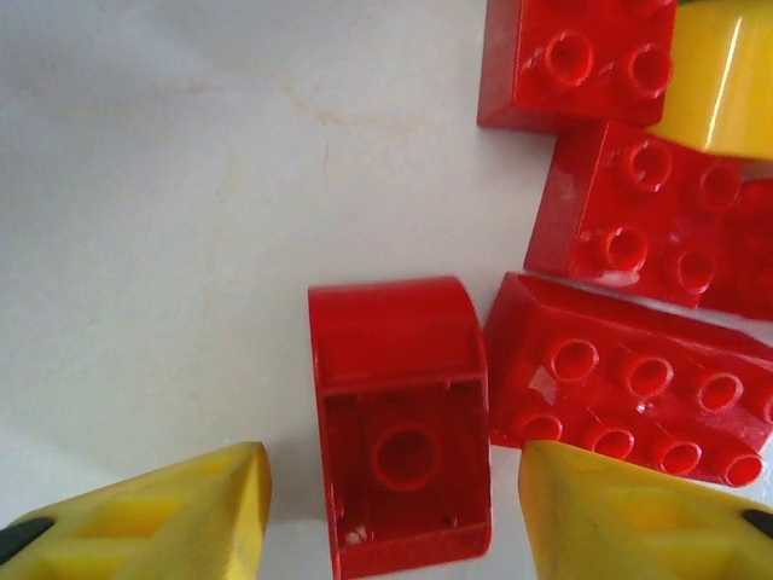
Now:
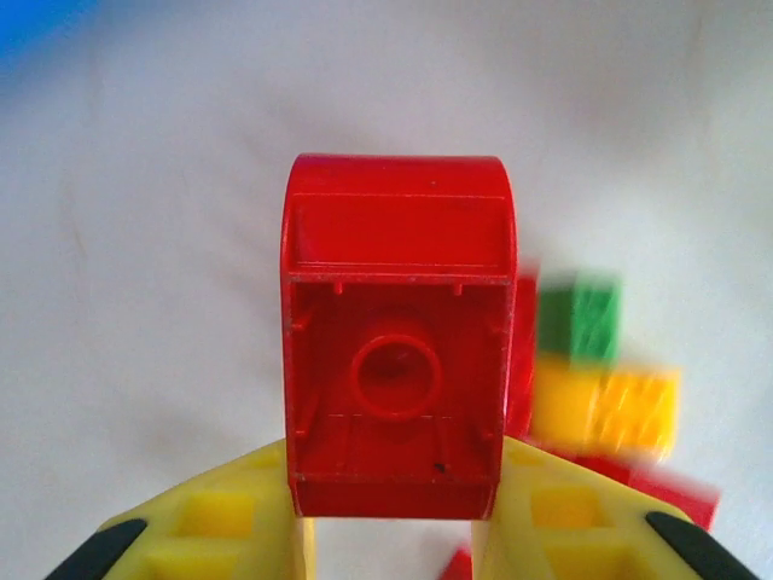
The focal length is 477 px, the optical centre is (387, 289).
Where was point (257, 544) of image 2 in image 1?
on the gripper
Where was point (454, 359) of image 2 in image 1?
moved
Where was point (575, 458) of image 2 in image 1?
[737, 163]
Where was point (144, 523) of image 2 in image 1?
on the gripper
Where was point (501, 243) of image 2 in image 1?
moved
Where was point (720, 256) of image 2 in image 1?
out of view
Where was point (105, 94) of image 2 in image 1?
out of view
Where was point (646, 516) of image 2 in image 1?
on the gripper
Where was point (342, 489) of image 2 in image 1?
on the gripper
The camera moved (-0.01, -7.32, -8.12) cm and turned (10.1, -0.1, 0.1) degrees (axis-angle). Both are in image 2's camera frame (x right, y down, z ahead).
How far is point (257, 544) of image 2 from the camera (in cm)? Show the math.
Same point in image 1: it moves with the camera, so can't triangulate
Depth: about 5.8 cm
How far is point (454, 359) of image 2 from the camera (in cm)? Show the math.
Same point in image 1: it moved, so can't triangulate
Depth: about 7.4 cm
